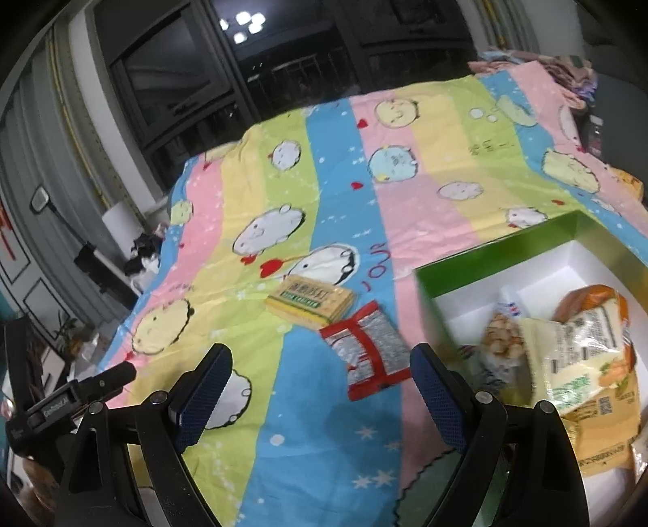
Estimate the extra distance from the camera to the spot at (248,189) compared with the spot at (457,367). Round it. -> 44 centimetres behind.
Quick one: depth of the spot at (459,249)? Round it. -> It's 26 centimetres away.
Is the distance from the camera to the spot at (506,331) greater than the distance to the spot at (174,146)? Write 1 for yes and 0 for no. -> 0
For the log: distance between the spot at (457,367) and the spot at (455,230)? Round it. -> Just about 23 centimetres.
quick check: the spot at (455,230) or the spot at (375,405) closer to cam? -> That would be the spot at (375,405).
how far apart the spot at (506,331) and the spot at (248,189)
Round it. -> It's about 57 centimetres.
